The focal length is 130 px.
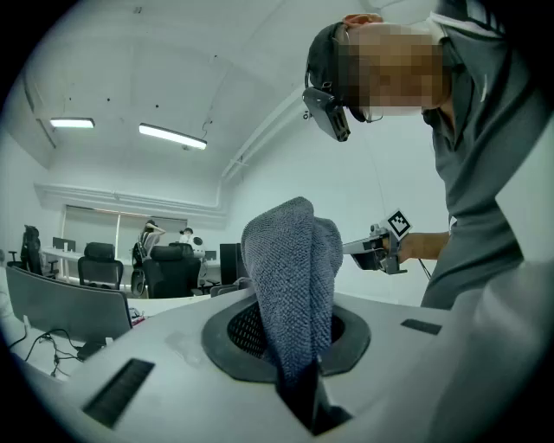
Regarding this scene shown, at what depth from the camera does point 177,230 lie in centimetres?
281.7

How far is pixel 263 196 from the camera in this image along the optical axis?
6.781 feet

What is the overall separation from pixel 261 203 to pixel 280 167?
641mm

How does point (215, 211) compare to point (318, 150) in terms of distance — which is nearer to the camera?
point (318, 150)

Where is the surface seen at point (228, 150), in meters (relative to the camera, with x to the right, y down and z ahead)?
(-1.112, -1.571, 2.632)

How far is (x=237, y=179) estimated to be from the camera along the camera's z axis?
2929 millimetres

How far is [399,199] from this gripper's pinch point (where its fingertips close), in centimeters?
107.8

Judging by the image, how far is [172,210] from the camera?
2.620 m

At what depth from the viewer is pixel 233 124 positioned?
201.7 centimetres

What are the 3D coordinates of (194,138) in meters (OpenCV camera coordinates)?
(-1.363, -1.344, 1.696)

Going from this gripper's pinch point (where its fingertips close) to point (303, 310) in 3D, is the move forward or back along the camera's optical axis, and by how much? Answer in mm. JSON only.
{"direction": "back", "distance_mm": 45}

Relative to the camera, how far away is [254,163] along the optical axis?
2.385 meters

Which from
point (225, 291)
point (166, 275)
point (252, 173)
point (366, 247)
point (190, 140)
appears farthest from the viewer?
point (252, 173)

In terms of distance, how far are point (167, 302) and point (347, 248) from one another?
3.916 feet

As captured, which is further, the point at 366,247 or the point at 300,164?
the point at 300,164

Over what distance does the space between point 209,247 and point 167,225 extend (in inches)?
48.18

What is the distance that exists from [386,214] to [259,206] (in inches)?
69.08

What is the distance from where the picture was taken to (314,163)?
4.446 feet

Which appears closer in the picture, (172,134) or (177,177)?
(172,134)

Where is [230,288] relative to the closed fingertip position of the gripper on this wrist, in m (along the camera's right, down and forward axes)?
(-0.222, 0.251, 0.419)

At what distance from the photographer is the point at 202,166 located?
9.591ft

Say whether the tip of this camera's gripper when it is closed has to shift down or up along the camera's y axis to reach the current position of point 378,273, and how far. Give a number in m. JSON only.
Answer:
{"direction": "down", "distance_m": 0.352}

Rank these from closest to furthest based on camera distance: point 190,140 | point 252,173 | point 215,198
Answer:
point 190,140, point 252,173, point 215,198

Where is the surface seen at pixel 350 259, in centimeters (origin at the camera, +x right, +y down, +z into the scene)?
(60.5, 32.5, 100.4)

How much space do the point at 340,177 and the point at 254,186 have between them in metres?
1.594

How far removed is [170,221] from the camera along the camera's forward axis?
2758 millimetres

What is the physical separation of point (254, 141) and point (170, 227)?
2.850 m
